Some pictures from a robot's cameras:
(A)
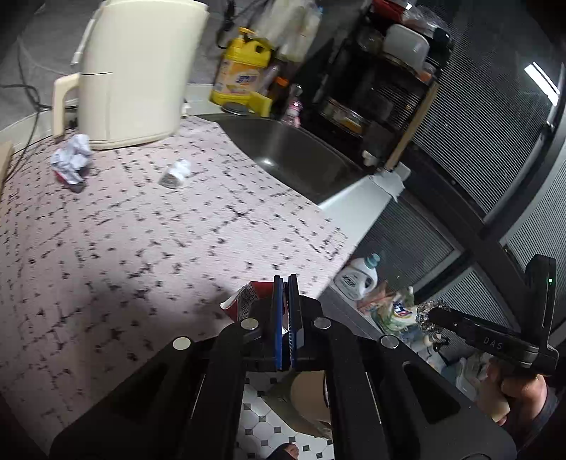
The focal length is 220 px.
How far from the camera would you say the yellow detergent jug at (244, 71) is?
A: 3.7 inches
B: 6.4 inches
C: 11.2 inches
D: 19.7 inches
D
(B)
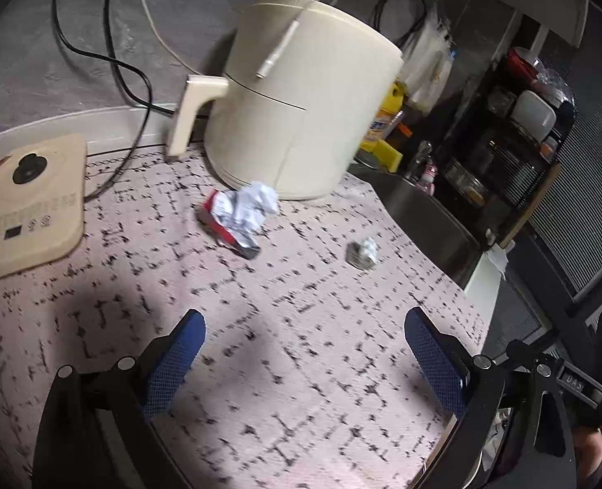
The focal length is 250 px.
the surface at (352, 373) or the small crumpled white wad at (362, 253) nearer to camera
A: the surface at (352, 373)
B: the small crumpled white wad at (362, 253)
A
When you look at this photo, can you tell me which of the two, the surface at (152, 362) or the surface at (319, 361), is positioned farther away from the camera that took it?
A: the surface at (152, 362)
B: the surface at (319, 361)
B
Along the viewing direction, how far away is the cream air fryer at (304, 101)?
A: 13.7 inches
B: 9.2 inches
B
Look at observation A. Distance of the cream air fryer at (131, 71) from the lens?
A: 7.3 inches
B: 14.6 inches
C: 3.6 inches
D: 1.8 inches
A
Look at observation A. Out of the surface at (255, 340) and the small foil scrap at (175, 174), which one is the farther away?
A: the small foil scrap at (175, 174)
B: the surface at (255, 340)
A
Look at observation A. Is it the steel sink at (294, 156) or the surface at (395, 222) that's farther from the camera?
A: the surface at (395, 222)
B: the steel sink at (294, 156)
A
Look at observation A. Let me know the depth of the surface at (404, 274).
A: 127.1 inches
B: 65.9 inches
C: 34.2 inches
C
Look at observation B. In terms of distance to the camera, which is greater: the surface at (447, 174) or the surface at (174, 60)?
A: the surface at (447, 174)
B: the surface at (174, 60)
A
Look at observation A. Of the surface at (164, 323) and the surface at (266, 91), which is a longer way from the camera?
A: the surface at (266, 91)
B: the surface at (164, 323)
A
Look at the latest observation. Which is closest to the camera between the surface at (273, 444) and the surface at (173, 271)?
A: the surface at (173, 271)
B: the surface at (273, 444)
B
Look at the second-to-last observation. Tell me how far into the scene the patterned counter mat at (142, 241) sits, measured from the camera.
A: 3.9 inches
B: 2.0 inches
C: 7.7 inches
C
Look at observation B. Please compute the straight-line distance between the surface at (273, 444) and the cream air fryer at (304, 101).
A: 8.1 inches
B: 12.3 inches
B
